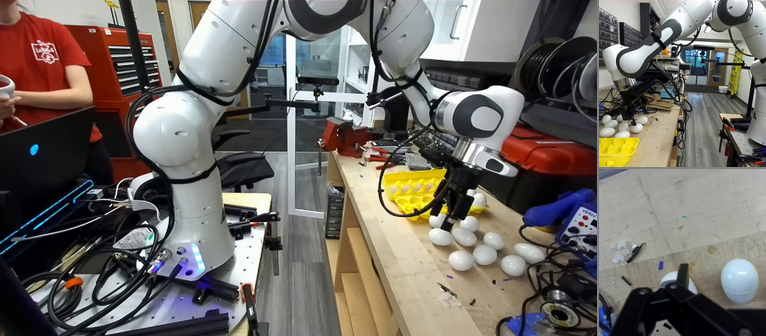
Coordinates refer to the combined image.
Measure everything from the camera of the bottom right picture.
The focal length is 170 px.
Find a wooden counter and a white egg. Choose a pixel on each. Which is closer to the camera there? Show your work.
Wooden counter: pixel (744, 210), depth ≈ 22.6 cm
White egg: pixel (739, 280), depth ≈ 18.5 cm
Compare the depths: 18.5 < 22.6
Closer to the camera: white egg
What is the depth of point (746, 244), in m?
0.23
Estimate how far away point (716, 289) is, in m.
0.25
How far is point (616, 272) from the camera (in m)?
0.28
